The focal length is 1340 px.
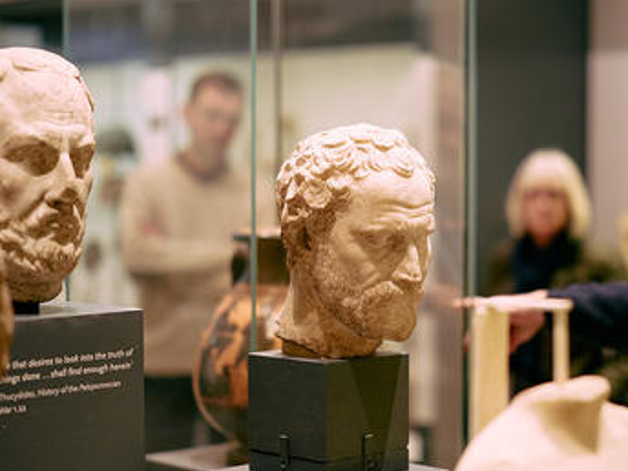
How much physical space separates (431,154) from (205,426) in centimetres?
127

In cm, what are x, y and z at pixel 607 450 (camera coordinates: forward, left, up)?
(207, -46, -34)

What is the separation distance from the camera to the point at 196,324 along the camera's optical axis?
3518 mm

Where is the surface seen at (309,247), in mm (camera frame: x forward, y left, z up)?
(2602, 9, -23)

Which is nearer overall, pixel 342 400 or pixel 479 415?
pixel 479 415

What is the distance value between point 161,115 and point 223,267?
69 cm

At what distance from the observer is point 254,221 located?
9.40 feet

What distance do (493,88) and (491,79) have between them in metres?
0.04

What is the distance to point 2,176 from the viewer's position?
262cm

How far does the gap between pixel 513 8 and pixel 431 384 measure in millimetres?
1658

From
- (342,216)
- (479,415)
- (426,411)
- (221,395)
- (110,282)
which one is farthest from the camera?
(426,411)

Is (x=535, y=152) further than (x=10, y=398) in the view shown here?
Yes

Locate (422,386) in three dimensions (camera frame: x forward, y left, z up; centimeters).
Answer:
(542, -44, -61)

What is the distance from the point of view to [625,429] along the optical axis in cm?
212

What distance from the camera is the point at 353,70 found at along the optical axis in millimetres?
4790

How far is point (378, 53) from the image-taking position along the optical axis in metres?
5.18

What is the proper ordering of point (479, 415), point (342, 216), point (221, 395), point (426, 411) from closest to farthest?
point (479, 415) → point (342, 216) → point (221, 395) → point (426, 411)

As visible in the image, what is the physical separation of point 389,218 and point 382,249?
63 millimetres

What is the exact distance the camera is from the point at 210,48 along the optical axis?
380cm

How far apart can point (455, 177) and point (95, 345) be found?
1.21 m

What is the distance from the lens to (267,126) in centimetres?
324

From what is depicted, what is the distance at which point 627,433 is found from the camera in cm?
212

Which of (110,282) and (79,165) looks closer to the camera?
(79,165)
